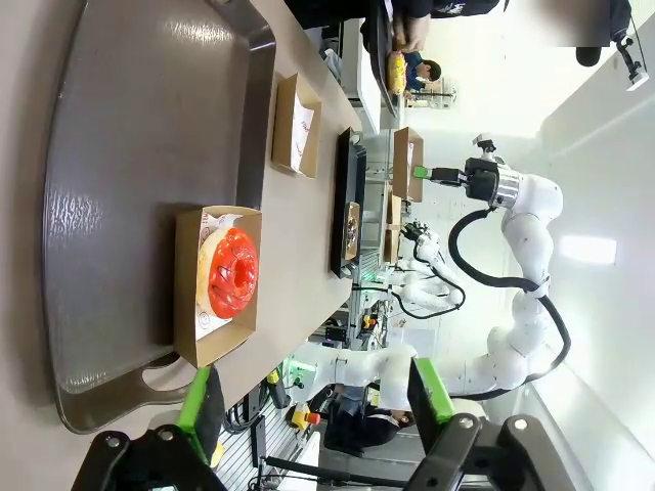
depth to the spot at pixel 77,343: 20.8 centimetres
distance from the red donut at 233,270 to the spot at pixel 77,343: 16.7 centimetres
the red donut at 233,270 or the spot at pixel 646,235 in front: the red donut at 233,270
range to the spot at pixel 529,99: 370.2 centimetres
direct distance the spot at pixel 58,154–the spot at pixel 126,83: 8.0 centimetres
